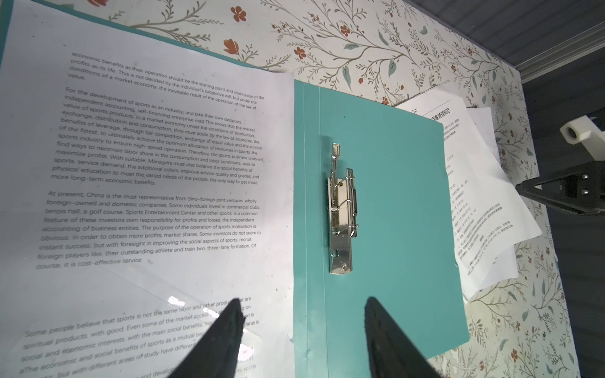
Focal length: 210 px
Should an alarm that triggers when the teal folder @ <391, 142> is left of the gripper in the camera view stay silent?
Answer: yes
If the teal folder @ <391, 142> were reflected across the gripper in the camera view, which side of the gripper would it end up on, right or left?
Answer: left
